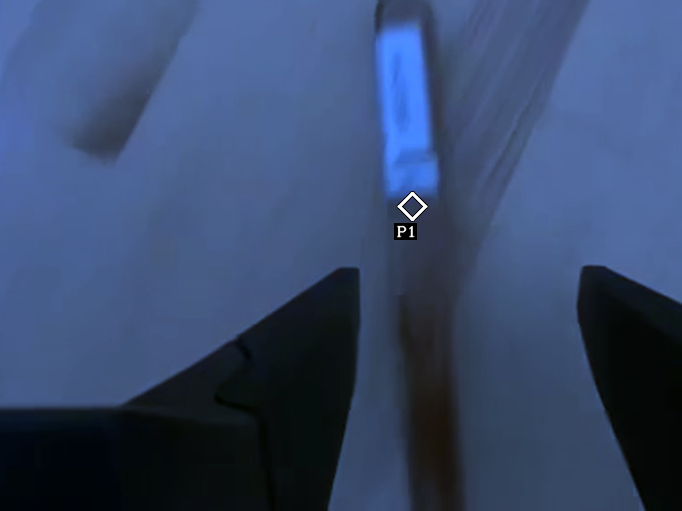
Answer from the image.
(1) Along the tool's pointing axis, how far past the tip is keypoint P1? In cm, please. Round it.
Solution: 5 cm
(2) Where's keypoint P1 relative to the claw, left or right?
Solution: left
